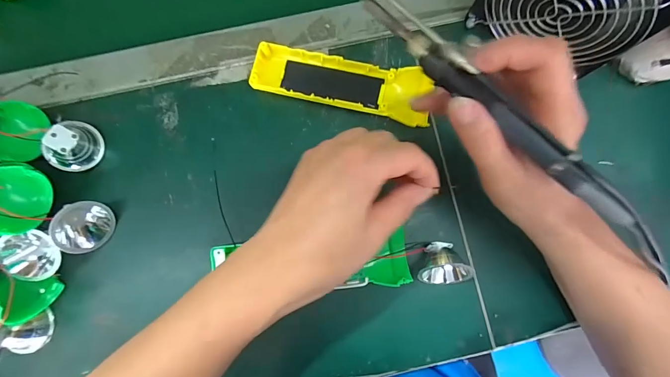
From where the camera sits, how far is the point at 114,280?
28.9 cm

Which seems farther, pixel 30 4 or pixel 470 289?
pixel 30 4

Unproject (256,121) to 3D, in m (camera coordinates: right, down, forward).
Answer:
(-0.073, -0.062, 0.303)

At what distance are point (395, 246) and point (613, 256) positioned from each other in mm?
149

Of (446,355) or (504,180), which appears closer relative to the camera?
(504,180)

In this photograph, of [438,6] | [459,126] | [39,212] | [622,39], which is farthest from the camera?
[438,6]

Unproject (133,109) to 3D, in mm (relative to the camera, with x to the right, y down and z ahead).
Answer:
(-186, -73, 302)

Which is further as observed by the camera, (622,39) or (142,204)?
(142,204)

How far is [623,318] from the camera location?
237 mm

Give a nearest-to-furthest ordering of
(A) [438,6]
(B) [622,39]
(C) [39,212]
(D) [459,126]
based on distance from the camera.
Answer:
1. (D) [459,126]
2. (B) [622,39]
3. (C) [39,212]
4. (A) [438,6]

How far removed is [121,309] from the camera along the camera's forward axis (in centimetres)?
28.8

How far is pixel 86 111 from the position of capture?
30.4 cm

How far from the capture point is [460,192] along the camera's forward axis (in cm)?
29.8

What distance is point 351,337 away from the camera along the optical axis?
11.18 inches

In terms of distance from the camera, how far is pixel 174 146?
0.984 feet

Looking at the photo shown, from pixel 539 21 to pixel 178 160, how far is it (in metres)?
0.33

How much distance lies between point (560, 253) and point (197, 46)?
0.35 m

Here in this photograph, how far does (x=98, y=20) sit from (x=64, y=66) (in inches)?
3.82

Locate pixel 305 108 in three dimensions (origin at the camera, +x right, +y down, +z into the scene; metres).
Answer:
(-0.027, -0.074, 0.305)

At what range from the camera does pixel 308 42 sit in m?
0.31

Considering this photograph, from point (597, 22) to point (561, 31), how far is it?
2.4cm

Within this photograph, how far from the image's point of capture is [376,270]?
0.924 ft

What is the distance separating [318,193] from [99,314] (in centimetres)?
24.9
